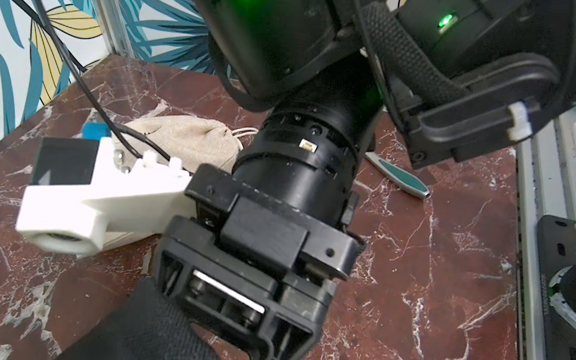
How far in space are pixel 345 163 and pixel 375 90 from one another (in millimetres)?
43

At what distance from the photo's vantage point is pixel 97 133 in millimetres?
170

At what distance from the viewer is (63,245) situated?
5.87 inches

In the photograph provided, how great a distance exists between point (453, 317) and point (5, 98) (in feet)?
2.27

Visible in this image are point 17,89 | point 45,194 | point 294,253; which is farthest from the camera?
point 17,89

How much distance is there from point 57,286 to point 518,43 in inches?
16.24

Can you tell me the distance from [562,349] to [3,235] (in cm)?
59.0

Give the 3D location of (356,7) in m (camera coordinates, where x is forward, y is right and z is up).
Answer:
(0.151, 0.025, 0.062)

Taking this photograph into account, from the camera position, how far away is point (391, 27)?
15.4 cm

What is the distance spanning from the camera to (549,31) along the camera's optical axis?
0.15 metres

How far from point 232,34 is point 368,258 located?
29.4 centimetres

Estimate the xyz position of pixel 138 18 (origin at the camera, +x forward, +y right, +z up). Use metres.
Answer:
(0.698, -0.301, 0.298)

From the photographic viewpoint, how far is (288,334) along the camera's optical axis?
4.72 inches

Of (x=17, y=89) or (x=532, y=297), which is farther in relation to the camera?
(x=17, y=89)

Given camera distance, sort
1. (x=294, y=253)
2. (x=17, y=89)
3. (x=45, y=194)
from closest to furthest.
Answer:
(x=294, y=253), (x=45, y=194), (x=17, y=89)

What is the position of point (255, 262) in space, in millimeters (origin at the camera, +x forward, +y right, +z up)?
(121, -12, -28)

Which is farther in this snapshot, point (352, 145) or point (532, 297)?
point (532, 297)

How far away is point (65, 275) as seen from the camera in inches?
13.60

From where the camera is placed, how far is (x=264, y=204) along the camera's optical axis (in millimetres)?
122

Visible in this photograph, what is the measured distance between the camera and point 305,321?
4.63 inches

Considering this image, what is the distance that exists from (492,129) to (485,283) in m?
0.27

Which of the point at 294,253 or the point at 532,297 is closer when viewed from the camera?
the point at 294,253

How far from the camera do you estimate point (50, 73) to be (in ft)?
1.98
